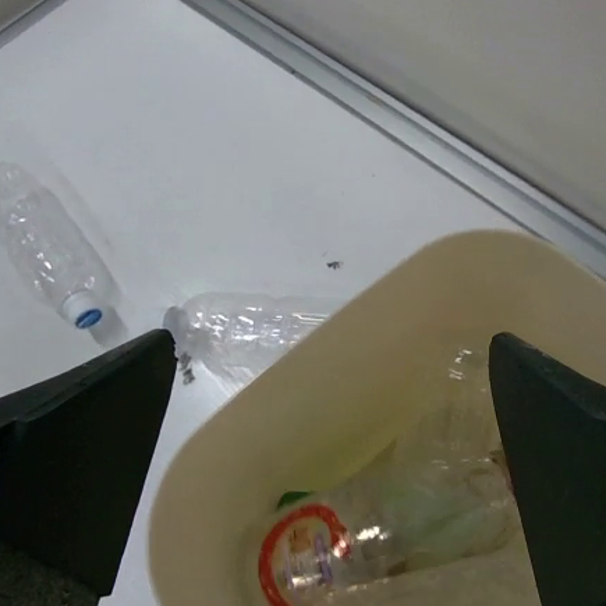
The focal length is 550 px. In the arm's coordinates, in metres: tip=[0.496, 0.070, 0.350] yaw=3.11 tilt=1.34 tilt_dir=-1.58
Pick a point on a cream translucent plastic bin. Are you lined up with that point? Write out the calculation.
Cream translucent plastic bin: pixel (328, 408)
Going straight down, the gripper lands at: (377, 479)
Gap right in the picture ~ -0.015 m
Gap up in the picture ~ 0.012 m
Picture right, in the arm's axes = (cos(yaw), sin(yaw)) = (cos(3.11), sin(3.11)) = (-1.000, 0.032)
Picture up, in the arm's axes = (-sin(yaw), cos(yaw)) = (-0.032, -1.000)
Move = gap right * picture right + gap up * picture up = -0.015 * (-1.000, 0.032) + 0.012 * (-0.032, -1.000) = (0.015, -0.012) m
New position = tip + move = (0.496, 0.070) + (0.015, -0.012) = (0.511, 0.058) m
Distance to move = sqrt(0.015**2 + (-0.012)**2) = 0.019 m
Lined up (within 0.02 m)? 0.019 < 0.02, so yes
